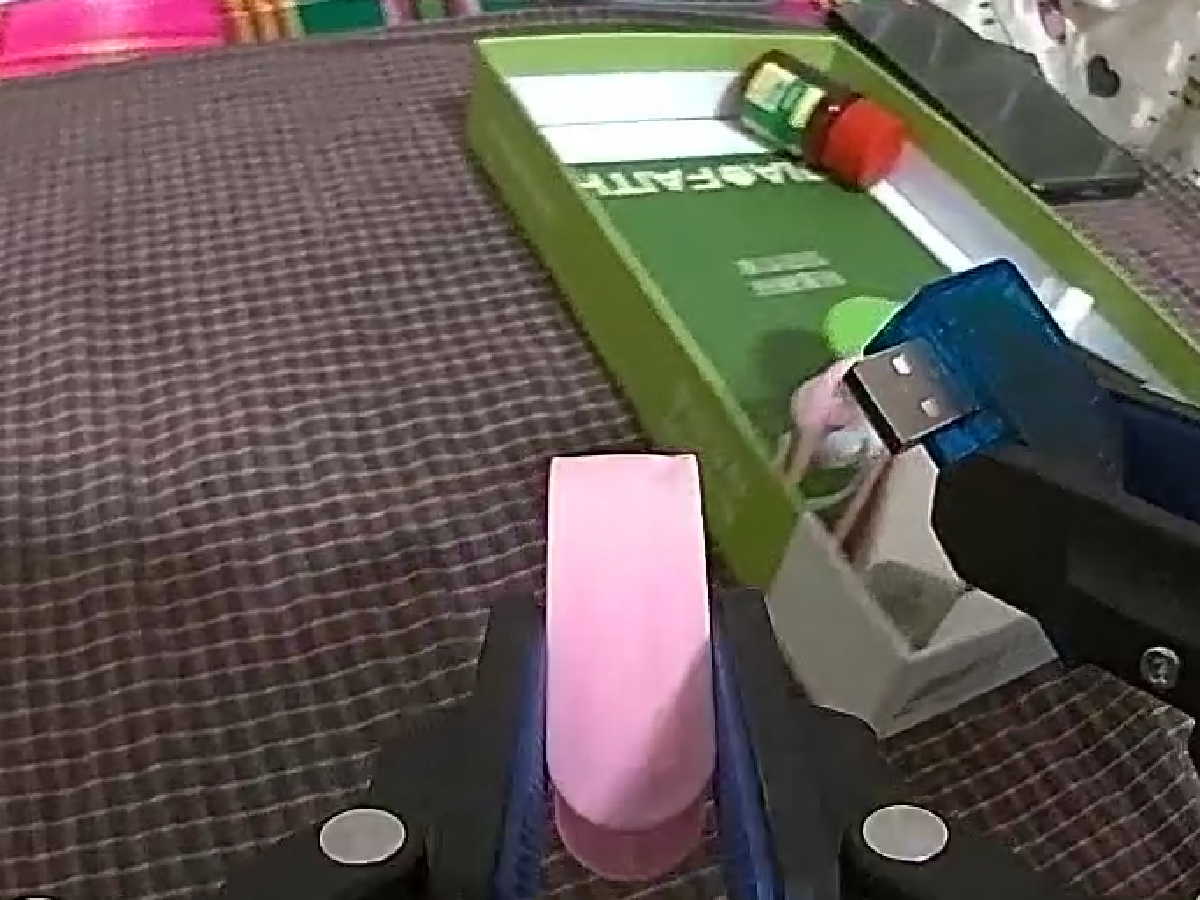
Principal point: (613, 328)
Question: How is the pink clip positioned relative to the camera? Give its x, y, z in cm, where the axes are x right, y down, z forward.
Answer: [0.1, 2.9, 10.4]

